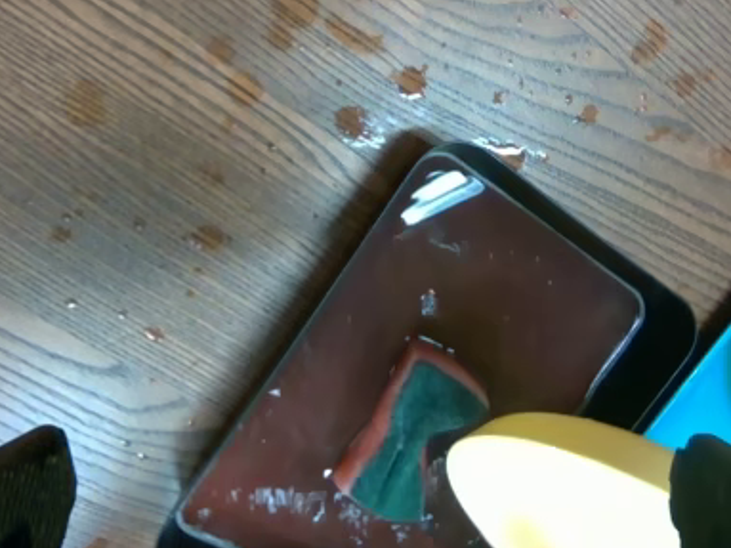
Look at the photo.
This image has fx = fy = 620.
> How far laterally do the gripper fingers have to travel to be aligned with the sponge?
2.0 cm right, more or less.
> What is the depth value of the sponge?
Roughly 33.2 cm.
